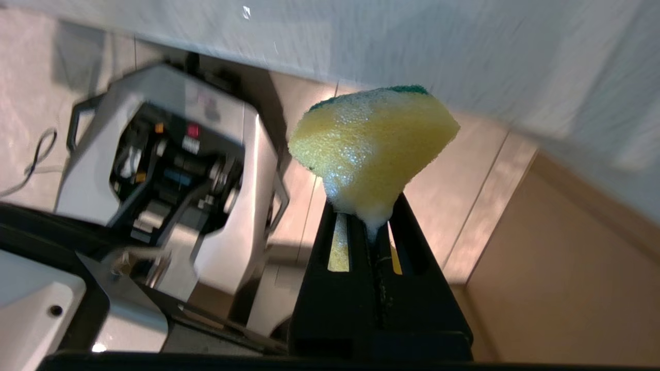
How far away from the viewer does the point at <570, 345> sit? In centimetres, please. Roughly is fine. Answer: About 89 cm
Which has the larger depth value, the point at <143, 201> or the point at <200, 45>? Answer: The point at <143, 201>
Is it the point at <281, 258> or the point at <88, 106> that's farther from the camera? Answer: The point at <281, 258>
Quick sanity check: the point at <174, 104> more than 110 cm out from the camera? True or false? Answer: False
What depth would a depth sensor at the camera report for the point at <135, 182>? In centimetres, please. Roughly is fine. Answer: About 92 cm
How far apart, point to point, are the point at <281, 258> and the point at <143, 201>? In centimetres, please. Roughly is fine. Answer: About 60 cm
